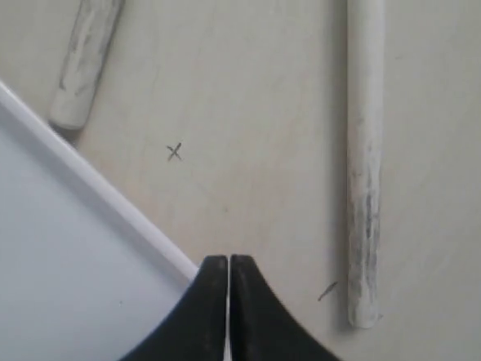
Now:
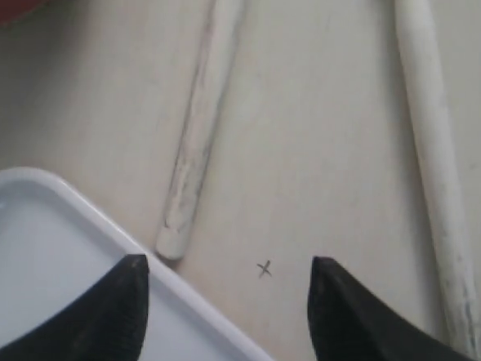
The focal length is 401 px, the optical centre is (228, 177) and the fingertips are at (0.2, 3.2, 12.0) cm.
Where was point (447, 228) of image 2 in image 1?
[364, 114]
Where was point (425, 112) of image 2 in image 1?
out of view
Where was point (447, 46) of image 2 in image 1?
out of view
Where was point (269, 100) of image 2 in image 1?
out of view
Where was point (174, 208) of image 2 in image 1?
[72, 66]
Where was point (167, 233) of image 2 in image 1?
[63, 96]
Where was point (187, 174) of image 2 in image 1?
[91, 24]
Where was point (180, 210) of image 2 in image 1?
[80, 69]
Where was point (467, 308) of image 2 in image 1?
[368, 199]
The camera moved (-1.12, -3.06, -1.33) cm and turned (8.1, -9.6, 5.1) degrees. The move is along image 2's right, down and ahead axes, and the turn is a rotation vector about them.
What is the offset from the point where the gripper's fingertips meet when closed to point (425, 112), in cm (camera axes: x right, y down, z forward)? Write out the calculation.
In image 1: out of view, so can't triangulate
Depth by eye: about 17.6 cm
Right of the camera = (x - centre x) * depth / focal length = (425 - 228) * 17.6 / 401 = 8.6 cm
Down from the camera = (y - centre y) * depth / focal length = (112 - 177) * 17.6 / 401 = -2.9 cm
From the fingertips = (right, down, depth) - fingertips = (8.6, -2.9, 17.6) - (0.2, 3.2, 12.0) = (8.4, -6.1, 5.6) cm
Between the fingers? no
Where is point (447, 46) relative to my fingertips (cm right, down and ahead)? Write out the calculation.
In image 1: out of view, so can't triangulate
Depth by eye: about 17.3 cm
Right of the camera: about 9.3 cm
Down from the camera: about -5.6 cm
From the fingertips = (right, down, depth) - fingertips = (9.3, -5.6, 17.3) - (0.2, 3.2, 12.0) = (9.1, -8.8, 5.3) cm
Between the fingers? no
